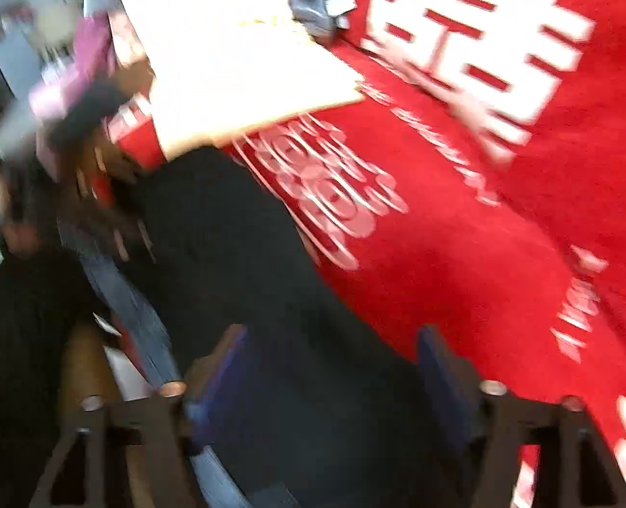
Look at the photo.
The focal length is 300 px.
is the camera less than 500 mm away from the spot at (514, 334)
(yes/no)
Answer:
Yes.
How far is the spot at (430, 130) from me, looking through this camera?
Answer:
14.1 in.
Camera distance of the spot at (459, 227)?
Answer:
12.2 in.
